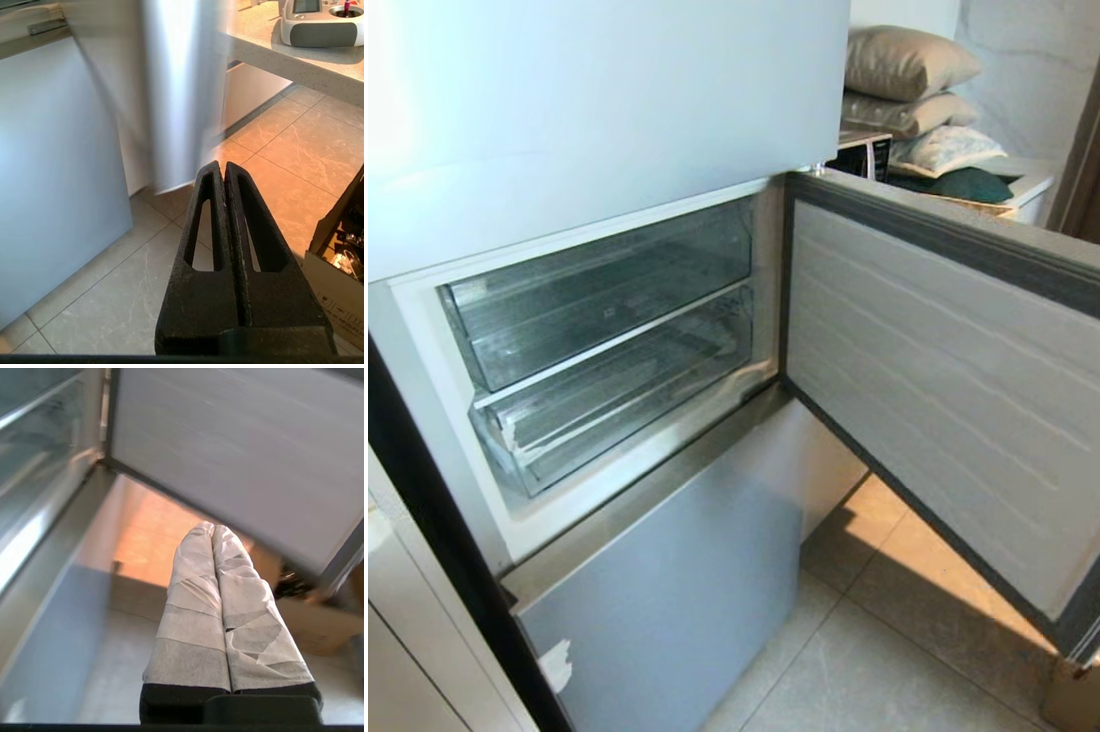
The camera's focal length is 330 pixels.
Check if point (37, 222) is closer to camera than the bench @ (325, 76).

No

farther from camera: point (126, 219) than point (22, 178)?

Yes

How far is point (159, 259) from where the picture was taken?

1151 mm

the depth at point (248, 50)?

546 mm

